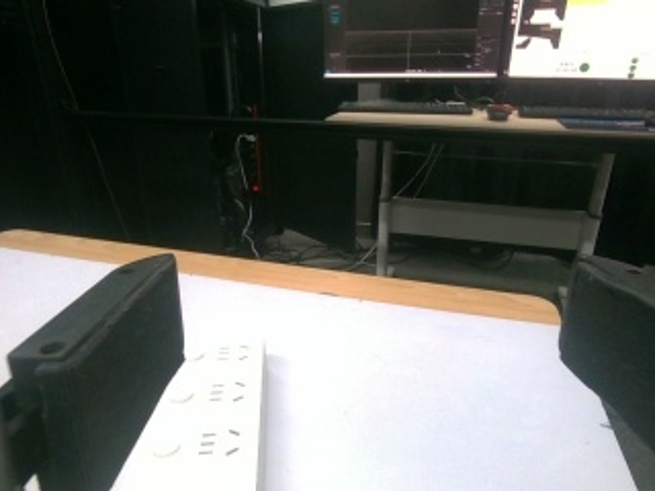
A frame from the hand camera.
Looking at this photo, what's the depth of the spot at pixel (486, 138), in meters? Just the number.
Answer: 1.150
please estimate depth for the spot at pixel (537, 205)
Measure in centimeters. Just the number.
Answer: 214.9
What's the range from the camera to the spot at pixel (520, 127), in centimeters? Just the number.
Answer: 120.1
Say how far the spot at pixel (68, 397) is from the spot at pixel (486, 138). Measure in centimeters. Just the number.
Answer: 121.6
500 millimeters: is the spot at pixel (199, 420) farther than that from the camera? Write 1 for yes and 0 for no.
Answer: 0
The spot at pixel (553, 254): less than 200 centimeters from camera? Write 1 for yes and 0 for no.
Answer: 0
